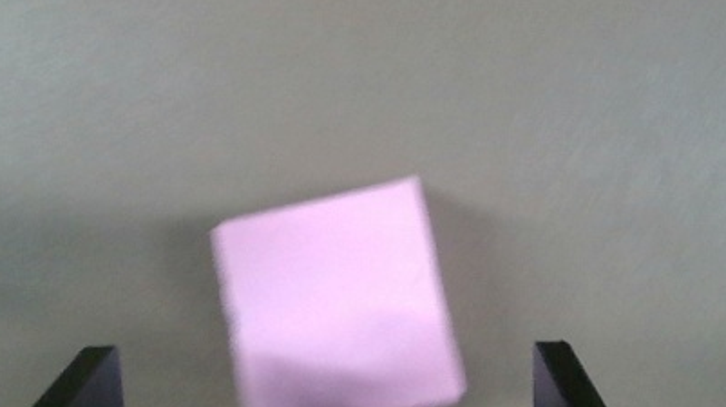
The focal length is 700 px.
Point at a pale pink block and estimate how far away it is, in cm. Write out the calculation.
Location: (332, 288)
Edges: (232, 337), (441, 289)
Span in the image = √((441 - 232)² + (337 - 289)²) = 214 px
Actual span ≈ 6.1 cm
Distance = focal length × actual span / span in the image = 700 × 6.1 / 214 = 20.0 cm
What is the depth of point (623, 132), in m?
0.26
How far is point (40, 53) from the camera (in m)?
0.28
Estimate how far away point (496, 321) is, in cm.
25.2
